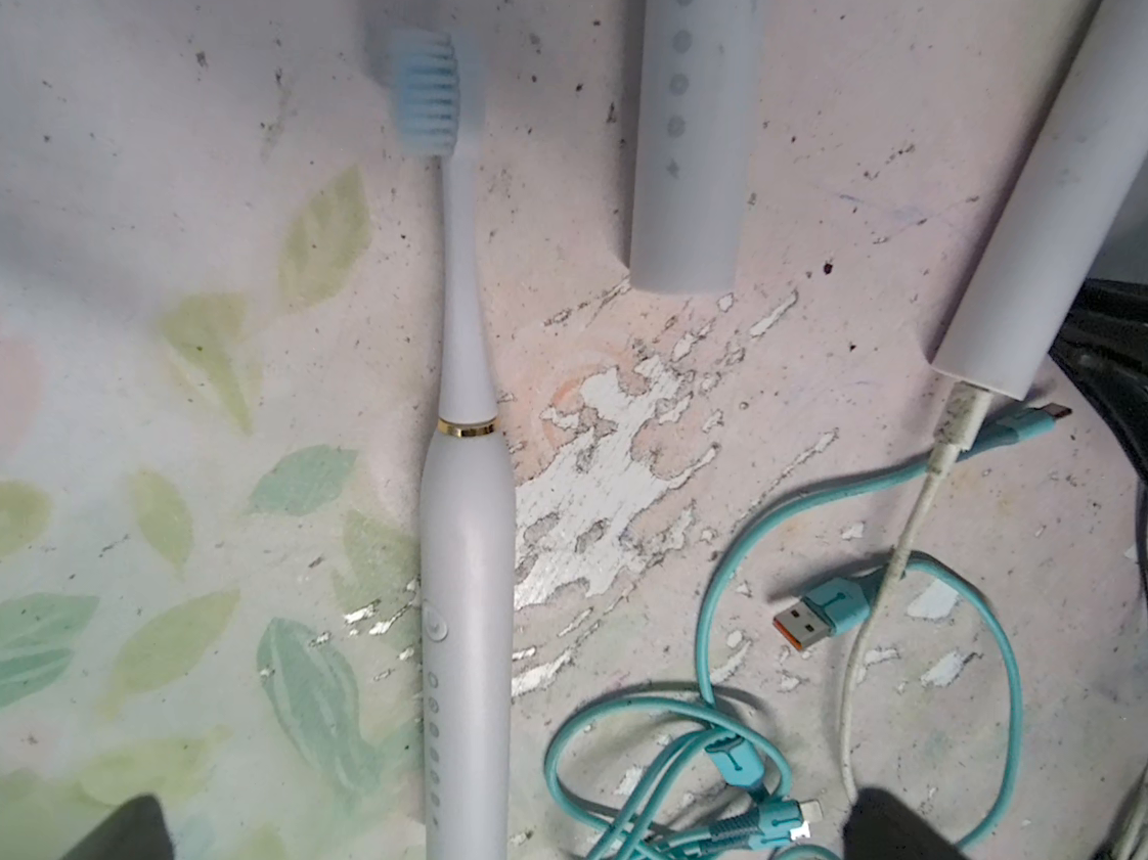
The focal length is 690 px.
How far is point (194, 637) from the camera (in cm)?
17.3
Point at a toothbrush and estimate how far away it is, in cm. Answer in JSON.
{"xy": [436, 64], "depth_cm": 12.9}
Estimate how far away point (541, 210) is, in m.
0.16
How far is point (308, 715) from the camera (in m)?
0.19
